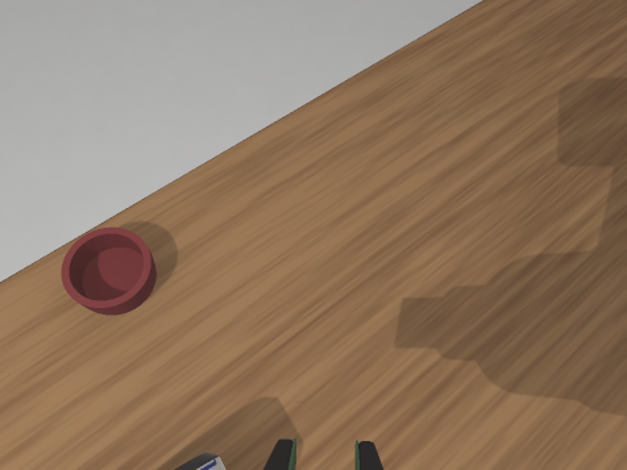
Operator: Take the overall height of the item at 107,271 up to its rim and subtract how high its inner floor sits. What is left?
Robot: 2.1 centimetres
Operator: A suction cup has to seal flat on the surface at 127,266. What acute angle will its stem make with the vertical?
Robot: 0°
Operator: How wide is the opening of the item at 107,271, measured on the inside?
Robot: 4.1 centimetres
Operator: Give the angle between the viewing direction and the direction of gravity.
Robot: 23°
